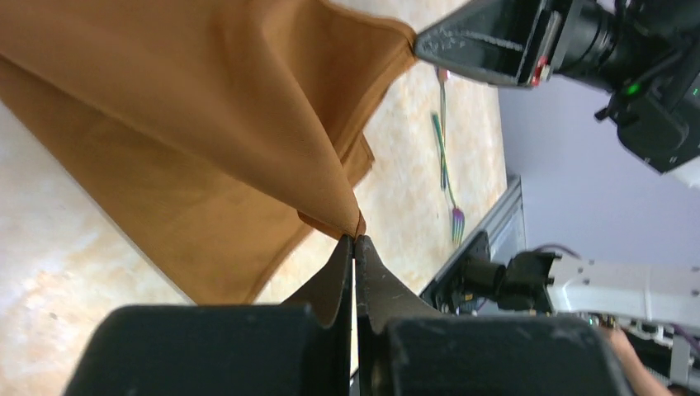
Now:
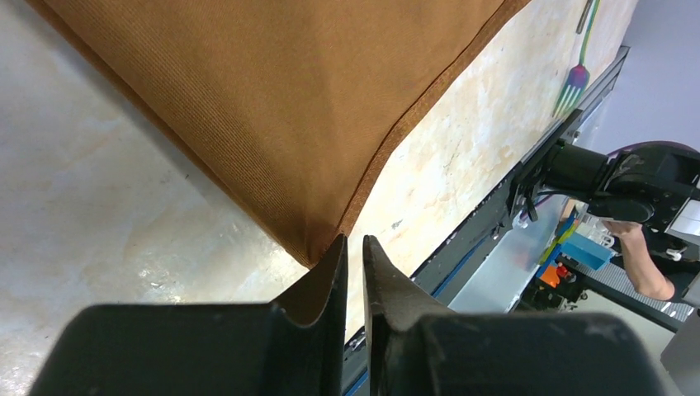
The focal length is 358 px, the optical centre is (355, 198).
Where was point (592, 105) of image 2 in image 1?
[501, 224]
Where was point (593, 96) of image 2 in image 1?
[499, 218]
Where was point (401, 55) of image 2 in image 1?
[289, 245]
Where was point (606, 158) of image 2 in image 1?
[501, 266]
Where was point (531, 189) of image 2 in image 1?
[450, 299]
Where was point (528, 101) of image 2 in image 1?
[416, 239]
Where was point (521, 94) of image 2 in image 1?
[405, 237]
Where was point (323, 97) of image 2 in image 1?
[246, 275]
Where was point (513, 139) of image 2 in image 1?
[415, 266]
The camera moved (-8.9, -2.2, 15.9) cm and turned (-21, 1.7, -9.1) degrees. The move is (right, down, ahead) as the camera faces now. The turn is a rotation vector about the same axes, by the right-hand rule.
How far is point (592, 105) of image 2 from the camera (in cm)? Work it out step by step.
Same point in image 1: (501, 224)
Lens distortion: small
With the camera's turn undone = (501, 224) rotated by (21, -1.7, 9.1) degrees = (497, 114)
Disparity in x = 497 - 592 = -95 px
Pixels from centre = 497 - 355 = 142 px
Depth = (focal length * move right - pixels from centre * move ahead) / disparity = (358 * (-8.9) - 142 * 15.9) / (-95) = (-3186.2 - 2257.8) / (-95) = -5444 / (-95) = 57.3 cm
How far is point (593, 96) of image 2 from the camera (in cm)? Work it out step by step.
Same point in image 1: (499, 218)
Lens distortion: small
With the camera's turn undone = (499, 218) rotated by (21, -1.7, 9.1) degrees = (497, 107)
Disparity in x = 497 - 593 = -96 px
Pixels from centre = 497 - 355 = 142 px
Depth = (focal length * move right - pixels from centre * move ahead) / disparity = (358 * (-8.9) - 142 * 15.9) / (-96) = (-3186.2 - 2257.8) / (-96) = -5444 / (-96) = 56.7 cm
